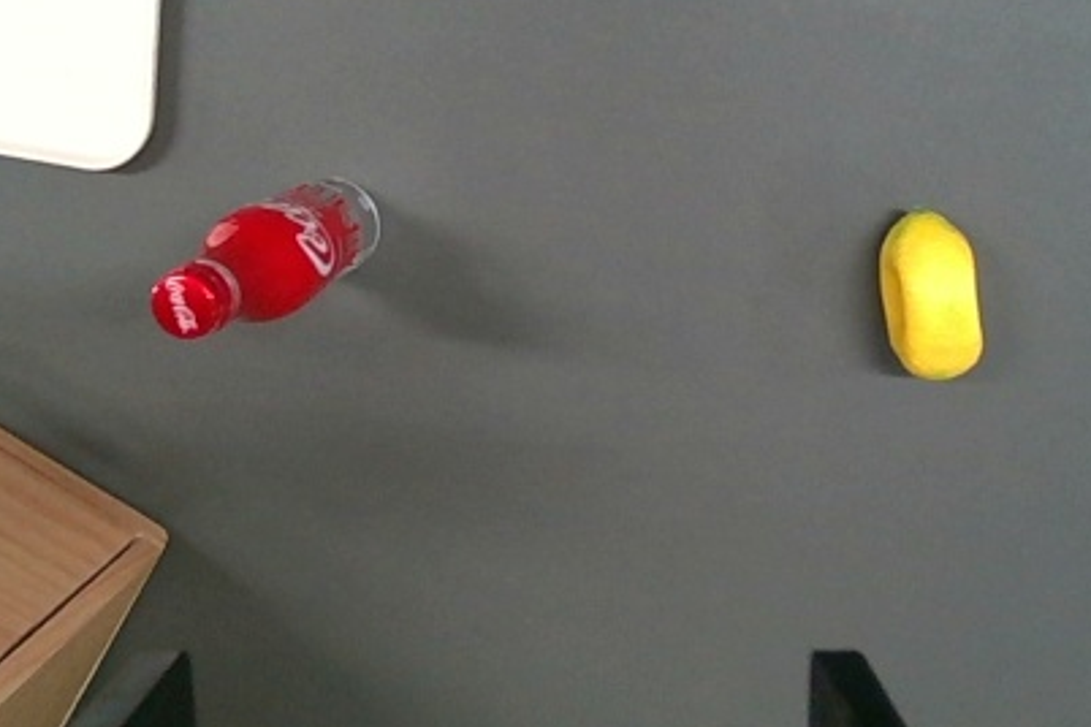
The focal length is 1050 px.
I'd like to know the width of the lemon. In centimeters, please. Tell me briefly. The lemon has a width of 4.3cm.
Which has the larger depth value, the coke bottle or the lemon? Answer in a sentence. Comparing the lemon and the coke bottle, the more distant object is the lemon.
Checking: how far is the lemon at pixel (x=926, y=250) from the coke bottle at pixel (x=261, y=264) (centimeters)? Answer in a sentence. The 3D distance between the lemon at pixel (x=926, y=250) and the coke bottle at pixel (x=261, y=264) comes to 30.9cm.
